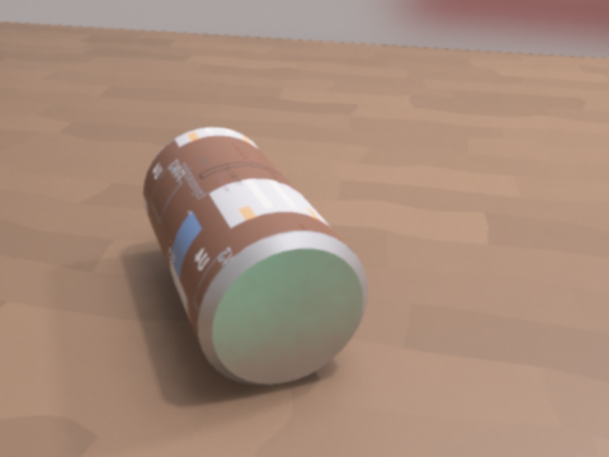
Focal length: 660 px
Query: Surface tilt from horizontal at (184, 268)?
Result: 74 deg.
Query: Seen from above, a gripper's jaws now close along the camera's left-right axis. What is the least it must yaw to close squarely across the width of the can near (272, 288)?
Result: 23 deg.
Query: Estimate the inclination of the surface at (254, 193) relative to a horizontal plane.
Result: 2 deg.
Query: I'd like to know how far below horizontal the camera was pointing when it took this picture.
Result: 28 deg.
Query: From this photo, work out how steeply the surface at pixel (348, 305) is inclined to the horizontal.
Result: 90 deg.
